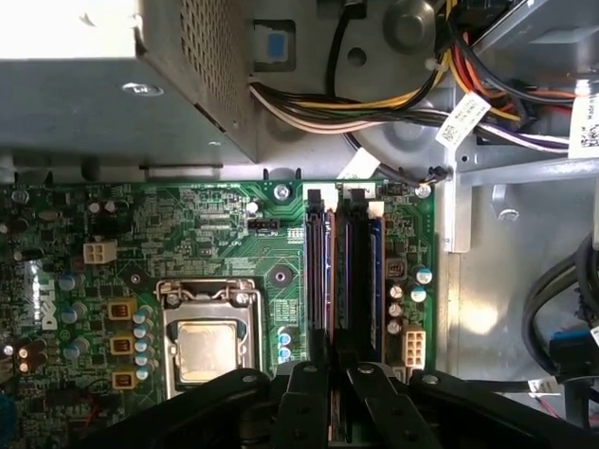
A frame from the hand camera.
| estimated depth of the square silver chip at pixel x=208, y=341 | 7.5 inches |
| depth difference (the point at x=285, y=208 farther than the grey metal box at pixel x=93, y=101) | 4.8 inches |
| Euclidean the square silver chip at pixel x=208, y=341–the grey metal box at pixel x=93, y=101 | 5.8 inches |
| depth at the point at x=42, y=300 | 7.6 inches |
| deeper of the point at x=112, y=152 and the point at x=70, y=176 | the point at x=70, y=176 |
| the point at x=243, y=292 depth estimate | 7.6 inches |
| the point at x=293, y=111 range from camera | 7.1 inches |
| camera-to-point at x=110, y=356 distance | 7.7 inches |
